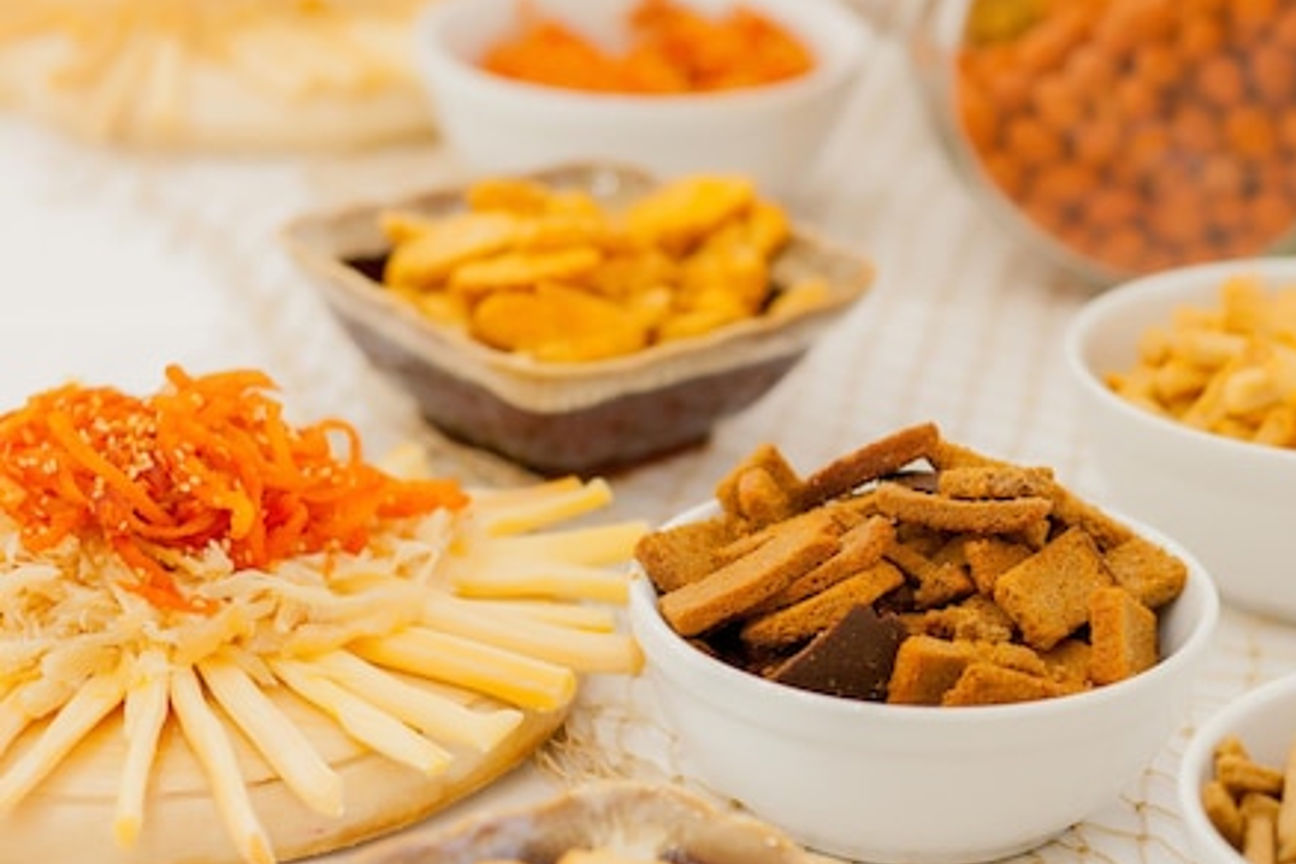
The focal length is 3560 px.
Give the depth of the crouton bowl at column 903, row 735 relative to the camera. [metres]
0.76
